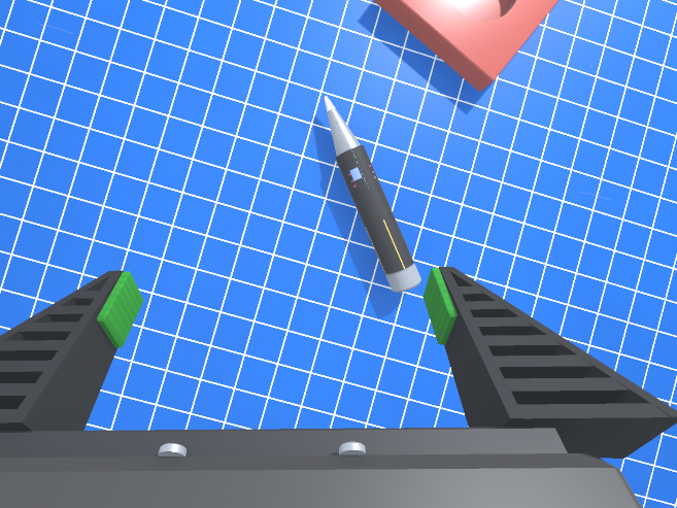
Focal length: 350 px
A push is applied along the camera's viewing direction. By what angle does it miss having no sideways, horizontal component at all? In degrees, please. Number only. 8
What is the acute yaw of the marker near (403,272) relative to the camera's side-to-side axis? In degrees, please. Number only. 67
